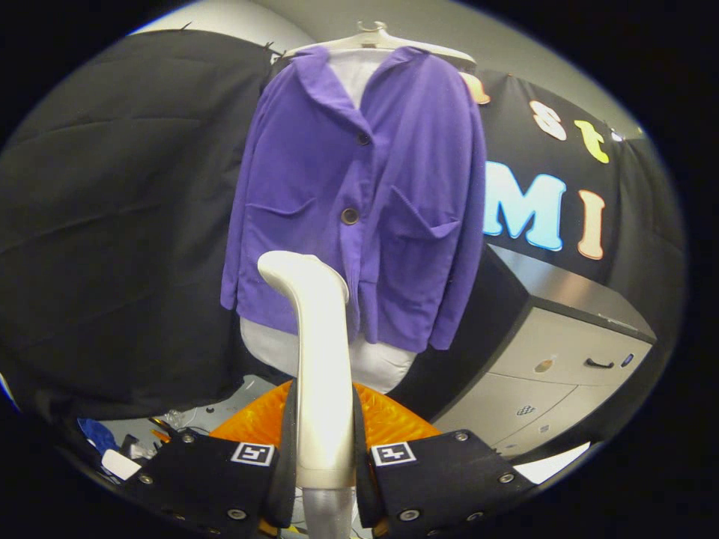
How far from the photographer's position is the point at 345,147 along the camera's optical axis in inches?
11.23

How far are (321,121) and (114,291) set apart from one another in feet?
2.619

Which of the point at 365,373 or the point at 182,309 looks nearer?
the point at 365,373

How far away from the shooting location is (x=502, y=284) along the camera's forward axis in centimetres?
36.4

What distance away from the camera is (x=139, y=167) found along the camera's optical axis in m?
0.449

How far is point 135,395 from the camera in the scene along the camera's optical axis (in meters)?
0.526

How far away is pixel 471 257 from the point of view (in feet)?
1.075

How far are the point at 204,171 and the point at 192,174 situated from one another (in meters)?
0.053

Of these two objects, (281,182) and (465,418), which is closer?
(281,182)

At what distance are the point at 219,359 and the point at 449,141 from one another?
1211 millimetres

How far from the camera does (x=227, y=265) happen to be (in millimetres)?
388

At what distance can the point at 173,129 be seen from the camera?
49.2 centimetres

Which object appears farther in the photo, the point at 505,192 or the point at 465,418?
the point at 505,192

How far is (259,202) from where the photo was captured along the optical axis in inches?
13.38

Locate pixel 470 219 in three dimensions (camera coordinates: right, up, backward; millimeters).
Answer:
(157, 80, -313)

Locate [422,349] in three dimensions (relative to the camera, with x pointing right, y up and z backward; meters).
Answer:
(0.098, -0.134, -0.341)

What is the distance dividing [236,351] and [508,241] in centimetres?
127.5

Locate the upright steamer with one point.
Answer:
(317,359)
